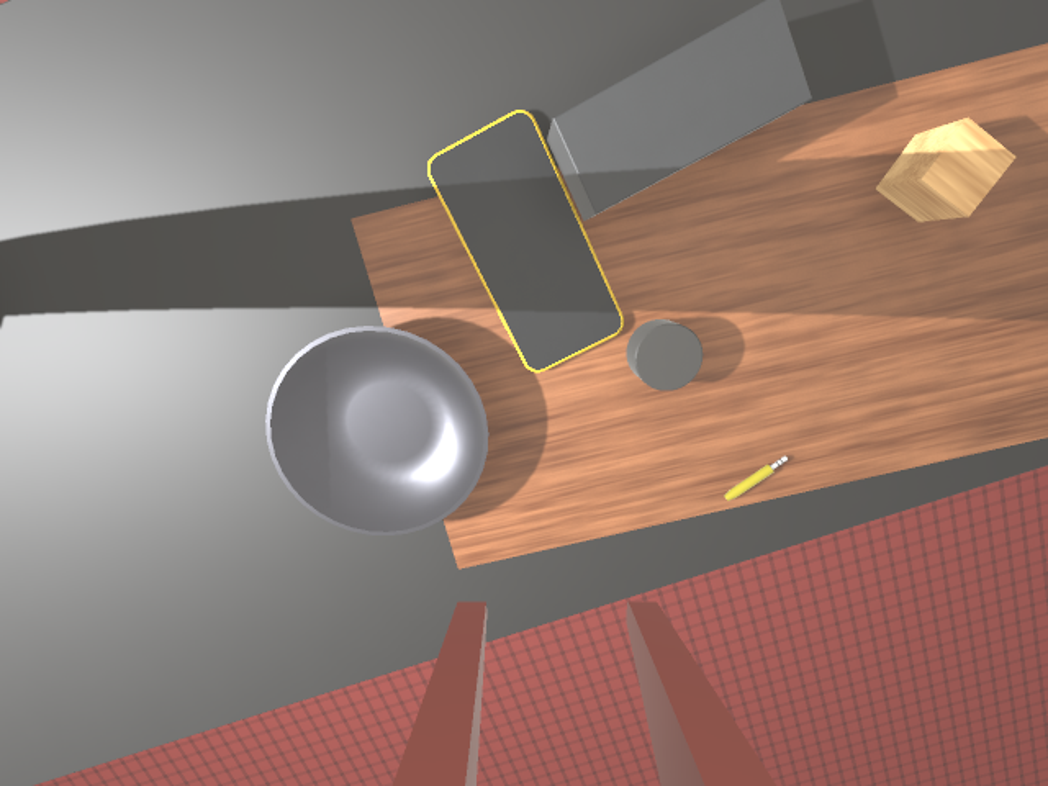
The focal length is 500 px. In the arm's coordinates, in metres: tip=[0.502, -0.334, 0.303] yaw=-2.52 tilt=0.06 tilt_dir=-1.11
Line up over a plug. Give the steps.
Plug: pixel (754, 480)
Spot straight below the gripper: (527, 378)
Error right in the image: about 0.171 m
Error up in the image: about -0.076 m
Image right, in the arm's axes = (cos(yaw), sin(yaw)) = (cos(-2.52), sin(-2.52)) = (-0.813, -0.582)
Image up, in the arm's axes = (-sin(yaw), cos(yaw)) = (0.582, -0.813)
Move = error right * image right + error up * image up = 0.171 * (-0.813, -0.582) + (-0.076) * (0.582, -0.813) = (-0.183, -0.038) m
Target = tip + move = (0.502, -0.334) + (-0.183, -0.038) = (0.319, -0.372) m
Distance to move = sqrt((-0.183)^2 + (-0.038)^2) = 0.187 m
Lined up before the move (within 0.02 m)? 0.187 >= 0.02, so no
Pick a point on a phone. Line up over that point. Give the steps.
Phone: pixel (526, 241)
Spot straight below the gripper: (527, 378)
Error right in the image: about -0.002 m
Error up in the image: about 0.094 m
Image right, in the arm's axes = (cos(yaw), sin(yaw)) = (cos(-2.52), sin(-2.52)) = (-0.813, -0.582)
Image up, in the arm's axes = (-sin(yaw), cos(yaw)) = (0.582, -0.813)
Move = error right * image right + error up * image up = -0.002 * (-0.813, -0.582) + 0.094 * (0.582, -0.813) = (0.056, -0.075) m
Target = tip + move = (0.502, -0.334) + (0.056, -0.075) = (0.558, -0.409) m
Distance to move = sqrt(0.056^2 + (-0.075)^2) = 0.094 m
Lined up before the move (within 0.02 m)? 0.094 >= 0.02, so no
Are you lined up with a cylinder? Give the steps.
Cylinder: pixel (664, 354)
Spot straight below the gripper: (527, 378)
Error right in the image: about 0.089 m
Error up in the image: about 0.023 m
Image right, in the arm's axes = (cos(yaw), sin(yaw)) = (cos(-2.52), sin(-2.52)) = (-0.813, -0.582)
Image up, in the arm's axes = (-sin(yaw), cos(yaw)) = (0.582, -0.813)
Move = error right * image right + error up * image up = 0.089 * (-0.813, -0.582) + 0.023 * (0.582, -0.813) = (-0.059, -0.070) m
Target = tip + move = (0.502, -0.334) + (-0.059, -0.070) = (0.443, -0.404) m
Distance to move = sqrt((-0.059)^2 + (-0.070)^2) = 0.092 m
Lined up (within 0.02 m)? 0.092 >= 0.02, so no
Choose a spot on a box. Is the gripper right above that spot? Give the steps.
Box: pixel (680, 108)
Spot straight below the gripper: (527, 378)
Error right in the image: about 0.079 m
Error up in the image: about 0.162 m
Image right, in the arm's axes = (cos(yaw), sin(yaw)) = (cos(-2.52), sin(-2.52)) = (-0.813, -0.582)
Image up, in the arm's axes = (-sin(yaw), cos(yaw)) = (0.582, -0.813)
Move = error right * image right + error up * image up = 0.079 * (-0.813, -0.582) + 0.162 * (0.582, -0.813) = (0.030, -0.178) m
Target = tip + move = (0.502, -0.334) + (0.030, -0.178) = (0.532, -0.512) m
Distance to move = sqrt(0.030^2 + (-0.178)^2) = 0.181 m
Lined up (within 0.02 m)? 0.181 >= 0.02, so no
